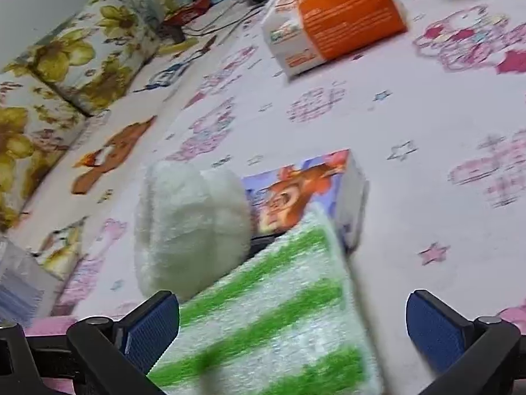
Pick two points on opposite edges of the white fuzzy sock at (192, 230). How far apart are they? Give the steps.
Actual span: about 5.1 cm
Edge pixels: (182, 301), (202, 171)
Span in pixels = sqrt((202 - 182)^2 + (301 - 171)^2) = 132 px
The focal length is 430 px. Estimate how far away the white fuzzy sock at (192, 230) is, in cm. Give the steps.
Depth = focal length * actual span / span in pixels = 430 * 5.1 / 132 = 16.6 cm
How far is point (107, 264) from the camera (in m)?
0.27
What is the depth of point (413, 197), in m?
0.17
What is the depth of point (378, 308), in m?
0.14
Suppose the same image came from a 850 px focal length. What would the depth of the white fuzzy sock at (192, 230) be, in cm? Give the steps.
Depth = focal length * actual span / span in pixels = 850 * 5.1 / 132 = 32.8 cm
